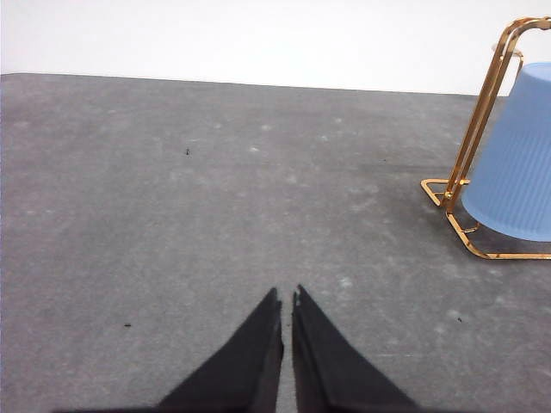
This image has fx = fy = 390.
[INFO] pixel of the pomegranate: no pomegranate visible
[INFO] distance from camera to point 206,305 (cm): 26.3
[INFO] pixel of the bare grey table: 172,215
